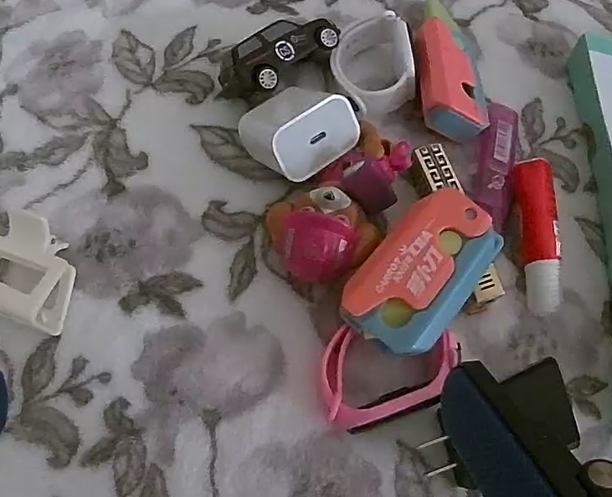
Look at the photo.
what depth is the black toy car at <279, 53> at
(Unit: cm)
24.5

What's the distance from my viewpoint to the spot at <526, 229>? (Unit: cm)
23.1

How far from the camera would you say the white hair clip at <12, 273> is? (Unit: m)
0.219

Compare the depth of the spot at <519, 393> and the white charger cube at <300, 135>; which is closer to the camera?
spot at <519, 393>

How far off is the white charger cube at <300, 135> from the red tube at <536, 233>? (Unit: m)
0.120

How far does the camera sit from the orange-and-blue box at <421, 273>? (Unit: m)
0.196

